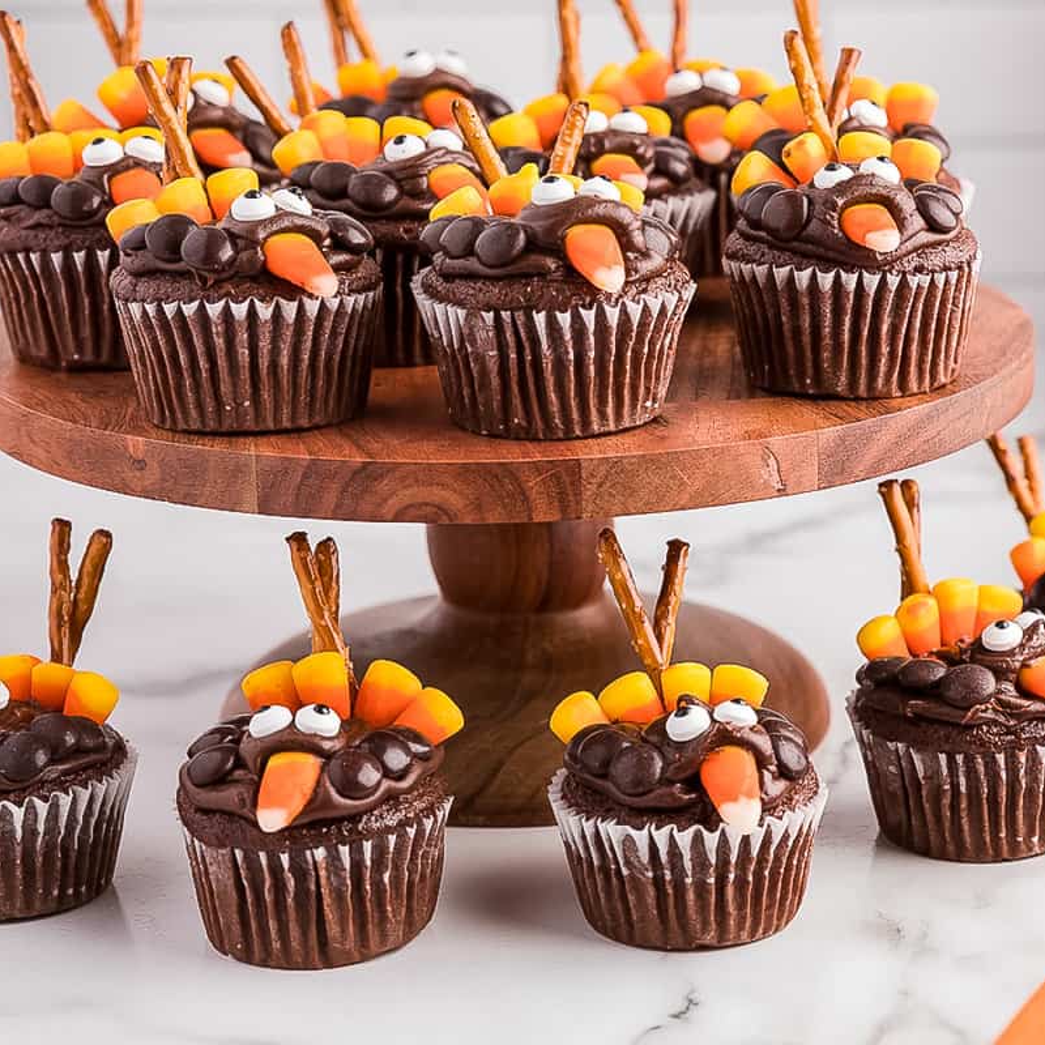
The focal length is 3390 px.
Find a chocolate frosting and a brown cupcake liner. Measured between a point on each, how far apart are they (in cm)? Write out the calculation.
Chocolate frosting: pixel (338, 784), depth ≈ 82.7 cm
Brown cupcake liner: pixel (558, 363), depth ≈ 85.6 cm
Difference across the image ≈ 11.6 cm
Depth difference = 85.6 − 82.7 = 2.9 cm
Straight-line distance = √(difference across the image² + depth difference²) = √(11.6² + 2.9²) = 12.0 cm
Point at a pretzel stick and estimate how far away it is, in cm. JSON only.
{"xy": [630, 605], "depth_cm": 86.7}
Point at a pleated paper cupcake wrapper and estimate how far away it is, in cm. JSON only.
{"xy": [686, 874], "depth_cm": 84.8}
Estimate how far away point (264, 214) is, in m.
0.86
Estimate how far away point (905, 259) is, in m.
0.90
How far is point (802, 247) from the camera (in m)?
0.89
